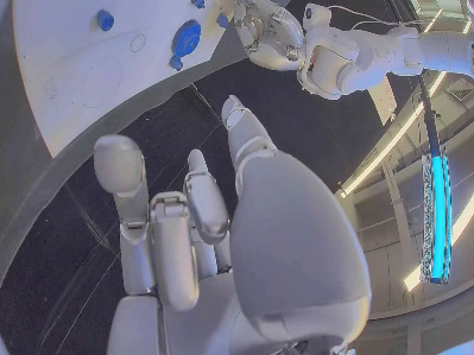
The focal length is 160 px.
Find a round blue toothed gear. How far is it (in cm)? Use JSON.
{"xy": [188, 35], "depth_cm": 21.6}
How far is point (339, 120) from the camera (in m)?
0.968
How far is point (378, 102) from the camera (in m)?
0.893
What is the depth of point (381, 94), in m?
0.872
